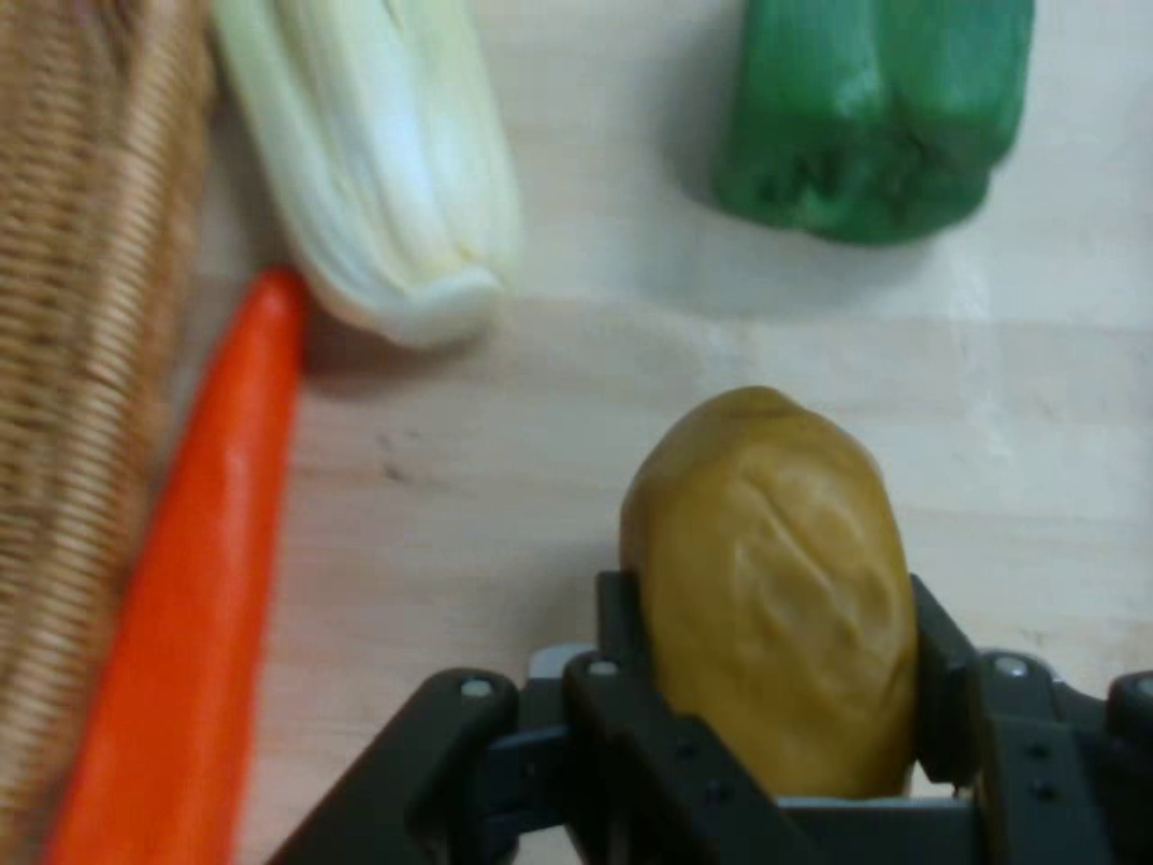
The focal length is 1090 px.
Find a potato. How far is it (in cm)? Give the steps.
Pixel: (773, 579)
Edges: (647, 640), (907, 566)
Apparent size = √((907 - 647)² + (640 - 566)²) = 270 px
Physical size ≈ 3.9 cm
Distance = focal length × physical size / apparent size = 1090 × 3.9 / 270 = 15.7 cm
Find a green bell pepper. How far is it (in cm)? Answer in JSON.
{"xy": [874, 109], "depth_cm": 23.0}
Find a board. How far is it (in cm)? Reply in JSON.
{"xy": [541, 467], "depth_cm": 26.9}
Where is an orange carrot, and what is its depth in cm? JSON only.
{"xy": [179, 611], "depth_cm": 23.7}
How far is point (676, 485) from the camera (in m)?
0.17
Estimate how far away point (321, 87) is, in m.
0.25
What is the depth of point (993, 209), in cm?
27.8
